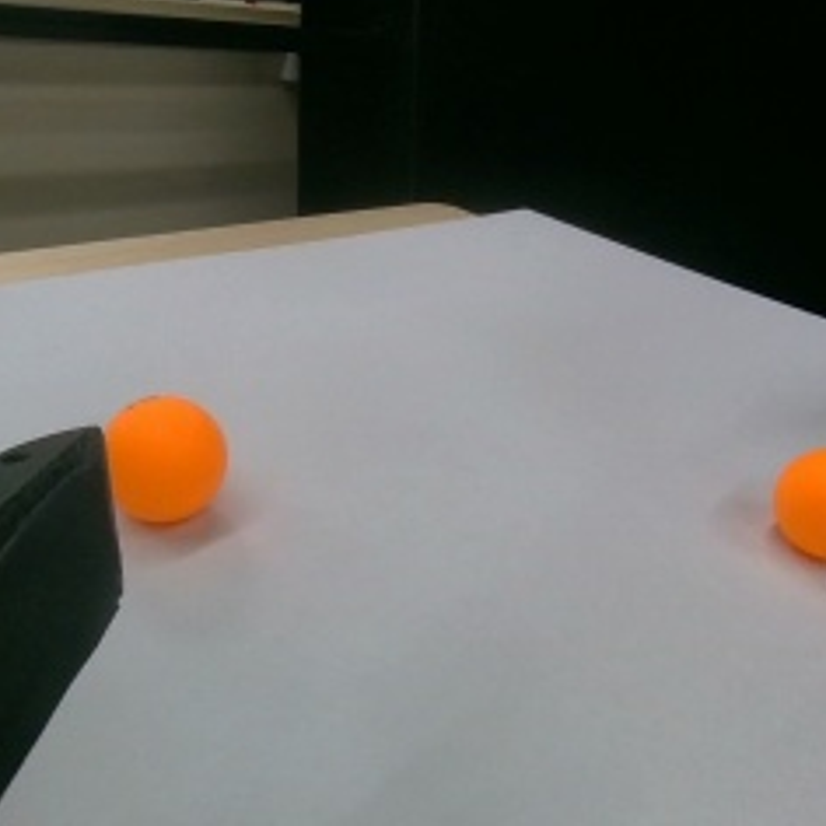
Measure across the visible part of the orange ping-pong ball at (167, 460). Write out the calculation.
Physical size ≈ 3.8 cm
Opposite edges: (161, 396), (173, 518)
Size in pixels = √((173 − 161)² + (518 − 396)²) = 123 px
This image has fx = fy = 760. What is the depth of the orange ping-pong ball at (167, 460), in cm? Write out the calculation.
Distance = focal length × physical size ÷ size in pixels = 760 × 3.8 ÷ 123 = 23.5 cm
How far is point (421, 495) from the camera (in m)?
0.281
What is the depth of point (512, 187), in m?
1.248
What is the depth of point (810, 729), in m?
0.209
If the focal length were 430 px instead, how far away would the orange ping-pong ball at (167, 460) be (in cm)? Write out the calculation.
Distance = focal length × physical size ÷ size in pixels = 430 × 3.8 ÷ 123 = 13.3 cm
